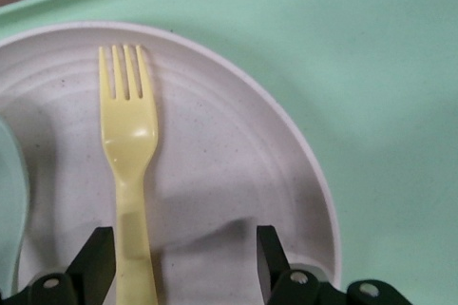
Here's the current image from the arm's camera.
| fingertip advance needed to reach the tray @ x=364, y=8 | 1.3 cm |
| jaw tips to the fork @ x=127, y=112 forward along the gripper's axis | 0.7 cm |
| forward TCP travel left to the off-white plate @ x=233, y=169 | 1.1 cm |
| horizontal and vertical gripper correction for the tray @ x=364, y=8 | 8.1 cm to the right, 10.4 cm up |
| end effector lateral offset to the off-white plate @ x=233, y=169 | 2.2 cm to the right |
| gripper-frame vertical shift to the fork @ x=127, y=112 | 5.7 cm up |
